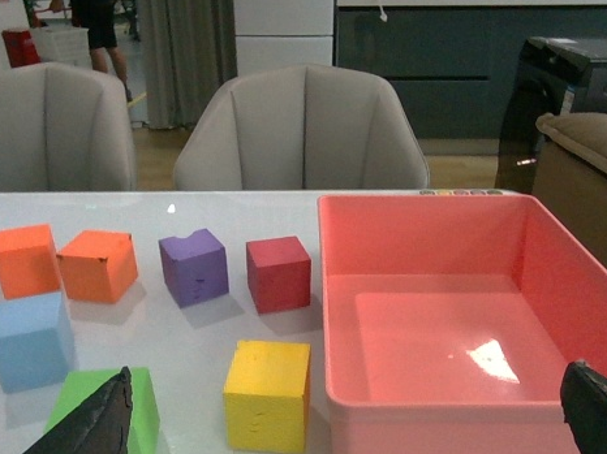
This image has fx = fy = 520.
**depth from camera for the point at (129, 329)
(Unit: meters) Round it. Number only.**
0.54

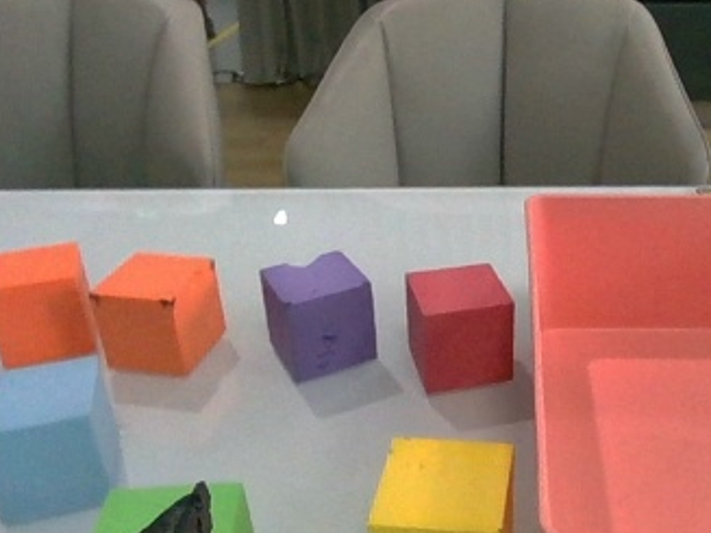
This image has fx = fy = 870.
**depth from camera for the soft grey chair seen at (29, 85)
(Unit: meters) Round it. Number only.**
1.16

